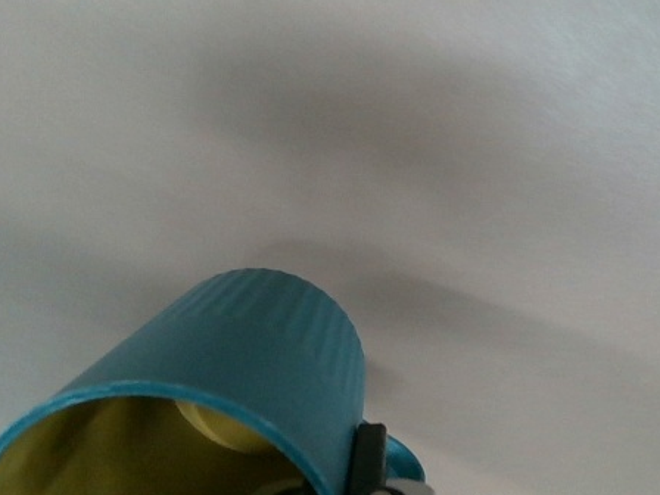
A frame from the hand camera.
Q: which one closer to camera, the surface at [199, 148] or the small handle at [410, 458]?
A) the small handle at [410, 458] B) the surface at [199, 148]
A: A
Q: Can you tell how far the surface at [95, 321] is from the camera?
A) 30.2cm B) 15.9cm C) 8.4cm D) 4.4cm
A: A
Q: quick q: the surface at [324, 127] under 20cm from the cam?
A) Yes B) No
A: B
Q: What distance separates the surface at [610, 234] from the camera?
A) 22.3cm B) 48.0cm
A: A
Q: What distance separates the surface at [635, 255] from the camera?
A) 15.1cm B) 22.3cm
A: B
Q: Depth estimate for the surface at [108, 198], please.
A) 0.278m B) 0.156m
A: A
